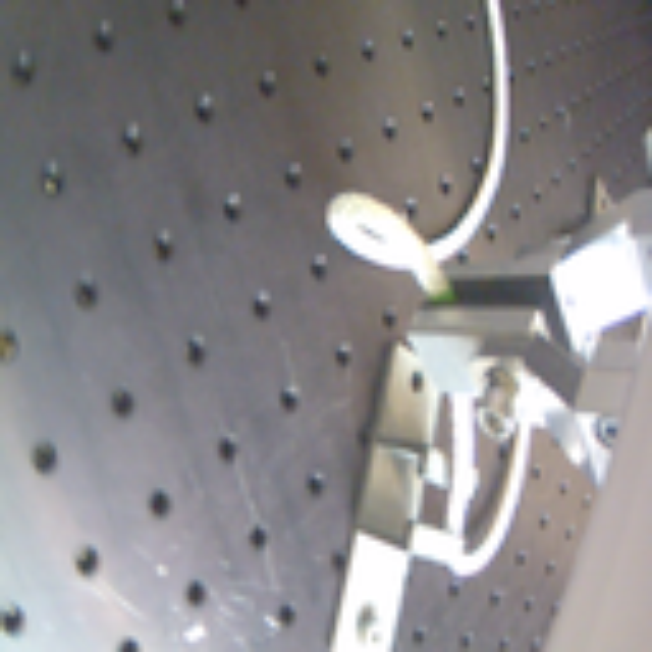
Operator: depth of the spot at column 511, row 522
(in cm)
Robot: Seen from the camera, the spot at column 511, row 522 lies at a depth of 24.9 centimetres.
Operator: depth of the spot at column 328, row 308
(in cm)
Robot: Seen from the camera, the spot at column 328, row 308 lies at a depth of 18.6 centimetres.
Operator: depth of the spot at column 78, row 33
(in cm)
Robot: Seen from the camera, the spot at column 78, row 33 lies at a depth of 13.7 centimetres.
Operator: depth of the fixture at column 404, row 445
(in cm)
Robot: Seen from the camera, the fixture at column 404, row 445 lies at a depth of 18.8 centimetres.
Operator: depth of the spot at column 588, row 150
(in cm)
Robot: Seen from the camera, the spot at column 588, row 150 lies at a depth of 31.5 centimetres.
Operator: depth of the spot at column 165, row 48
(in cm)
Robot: Seen from the camera, the spot at column 165, row 48 lies at a depth of 15.3 centimetres.
